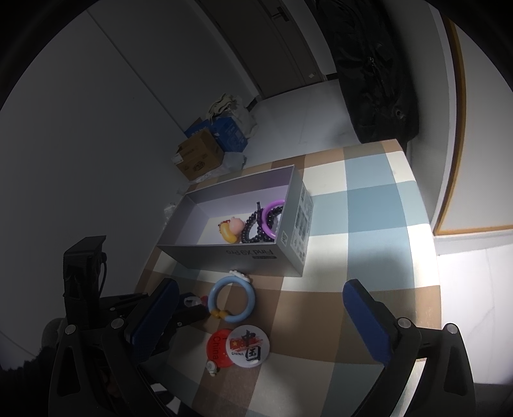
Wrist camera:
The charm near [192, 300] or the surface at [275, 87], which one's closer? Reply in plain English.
The charm near [192, 300] sits closer.
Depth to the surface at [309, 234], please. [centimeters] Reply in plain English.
Estimated at 21.5 cm.
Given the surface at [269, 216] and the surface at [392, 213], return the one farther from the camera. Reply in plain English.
The surface at [269, 216] is farther.
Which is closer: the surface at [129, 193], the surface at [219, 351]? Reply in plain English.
The surface at [219, 351] is closer.
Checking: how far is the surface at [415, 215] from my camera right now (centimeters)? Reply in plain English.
Its depth is about 15.6 cm.
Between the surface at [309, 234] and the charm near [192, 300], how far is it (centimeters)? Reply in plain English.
Around 16.1 cm, point to point.
